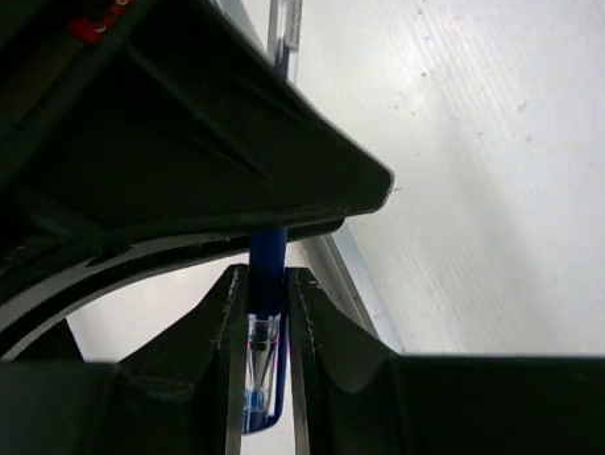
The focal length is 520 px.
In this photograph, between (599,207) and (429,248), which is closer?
(599,207)

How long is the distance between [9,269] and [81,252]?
0.045ft

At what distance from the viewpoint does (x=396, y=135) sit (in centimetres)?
33.5

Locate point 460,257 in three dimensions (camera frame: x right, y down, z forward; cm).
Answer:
(9.8, 1.8, 33.0)

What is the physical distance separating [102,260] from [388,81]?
0.860ft

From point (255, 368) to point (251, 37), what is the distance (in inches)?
12.29

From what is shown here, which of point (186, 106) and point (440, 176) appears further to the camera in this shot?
point (440, 176)

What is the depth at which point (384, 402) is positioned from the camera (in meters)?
0.037

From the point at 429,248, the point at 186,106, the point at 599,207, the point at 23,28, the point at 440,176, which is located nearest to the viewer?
the point at 23,28

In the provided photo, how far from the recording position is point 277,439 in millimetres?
524

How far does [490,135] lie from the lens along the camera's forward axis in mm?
294

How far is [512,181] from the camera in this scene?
0.294 m

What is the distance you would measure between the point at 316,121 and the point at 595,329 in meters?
0.228

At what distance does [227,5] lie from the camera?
40.2 centimetres

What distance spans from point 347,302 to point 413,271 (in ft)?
0.231

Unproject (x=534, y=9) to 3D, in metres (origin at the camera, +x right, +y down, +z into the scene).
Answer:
(0.116, -0.109, 0.261)

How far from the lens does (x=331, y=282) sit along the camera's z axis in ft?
1.357

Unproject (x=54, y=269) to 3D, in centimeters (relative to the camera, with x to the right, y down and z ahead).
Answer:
(-4.8, 0.8, 9.7)

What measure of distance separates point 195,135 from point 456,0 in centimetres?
21.9

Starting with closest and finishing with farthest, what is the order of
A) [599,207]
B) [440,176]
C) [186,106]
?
[186,106] → [599,207] → [440,176]

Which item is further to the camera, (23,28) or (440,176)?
(440,176)

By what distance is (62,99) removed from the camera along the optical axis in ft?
0.332

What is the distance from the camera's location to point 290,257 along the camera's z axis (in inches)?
17.25
